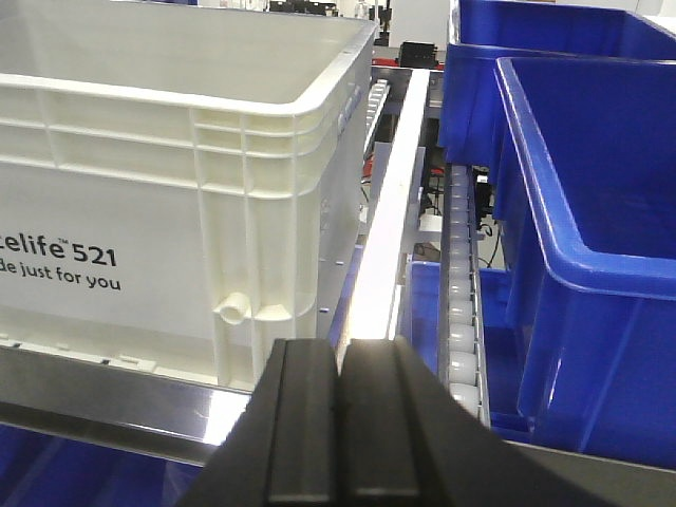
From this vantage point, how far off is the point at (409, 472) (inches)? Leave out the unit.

2.9

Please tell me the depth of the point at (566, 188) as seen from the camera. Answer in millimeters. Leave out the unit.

694

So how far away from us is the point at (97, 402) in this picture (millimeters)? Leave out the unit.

364

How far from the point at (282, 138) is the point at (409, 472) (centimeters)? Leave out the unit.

22.1

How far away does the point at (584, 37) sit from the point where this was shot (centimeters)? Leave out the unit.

100.9

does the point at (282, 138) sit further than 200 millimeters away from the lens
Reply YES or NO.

YES.

